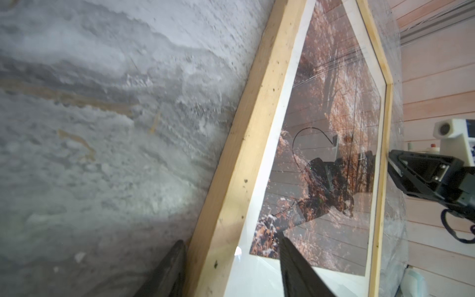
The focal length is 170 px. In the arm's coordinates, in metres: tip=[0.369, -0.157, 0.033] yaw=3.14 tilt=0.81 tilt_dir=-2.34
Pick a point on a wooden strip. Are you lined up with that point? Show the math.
Wooden strip: pixel (215, 239)
Where the gripper would land if it went straight down: (228, 248)
Offset right in the picture ≈ -0.009 m
Offset up in the picture ≈ 0.006 m
Picture right, in the arm's axes = (cos(yaw), sin(yaw)) = (cos(3.14), sin(3.14)) = (-1.000, 0.002)
Picture up, in the arm's axes = (-sin(yaw), cos(yaw)) = (-0.002, -1.000)
Move = offset right · picture right + offset up · picture up = -0.009 · (-1.000, 0.002) + 0.006 · (-0.002, -1.000) = (0.009, -0.006) m
Target = tip + move = (0.369, -0.157) + (0.009, -0.006) = (0.378, -0.163) m
Length of the move = √(0.009² + (-0.006)²) = 0.011 m
Lined up (within 0.02 m)? 0.011 < 0.02, so yes
